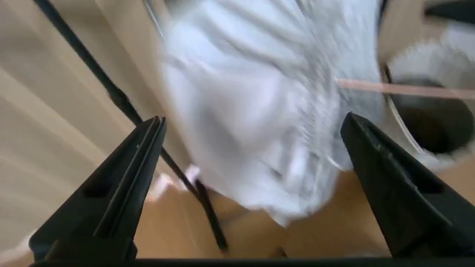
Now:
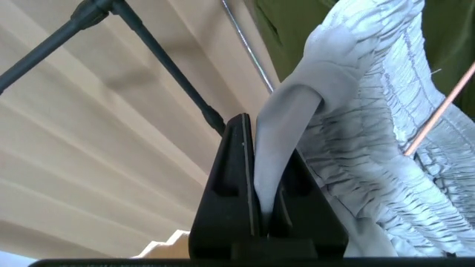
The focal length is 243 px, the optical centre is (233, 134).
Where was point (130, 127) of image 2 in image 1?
[10, 98]
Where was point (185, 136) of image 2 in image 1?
[84, 113]
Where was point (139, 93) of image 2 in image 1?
[23, 59]
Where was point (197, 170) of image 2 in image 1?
[98, 153]
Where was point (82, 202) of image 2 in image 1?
out of view
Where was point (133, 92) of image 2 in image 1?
[14, 57]
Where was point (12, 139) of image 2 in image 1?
out of view
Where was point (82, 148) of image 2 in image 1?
out of view
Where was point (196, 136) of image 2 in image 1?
[97, 113]
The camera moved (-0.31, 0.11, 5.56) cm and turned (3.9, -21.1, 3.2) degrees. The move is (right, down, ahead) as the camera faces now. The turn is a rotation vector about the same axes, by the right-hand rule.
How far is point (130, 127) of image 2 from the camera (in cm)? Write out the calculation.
In image 1: (10, 98)
Lens distortion: small
With the camera's turn undone = (10, 98) rotated by (-3.9, 21.1, -3.2) degrees = (137, 128)
Shift in x = 137 - 130 = 7 px, too small to triangulate
Depth by eye ≈ 75.5 cm
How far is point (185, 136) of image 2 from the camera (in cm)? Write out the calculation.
In image 1: (84, 113)
Lens distortion: small
With the camera's turn undone = (84, 113) rotated by (-3.9, 21.1, -3.2) degrees = (188, 136)
Shift in x = 188 - 185 = 3 px, too small to triangulate
Depth by eye ≈ 83.7 cm
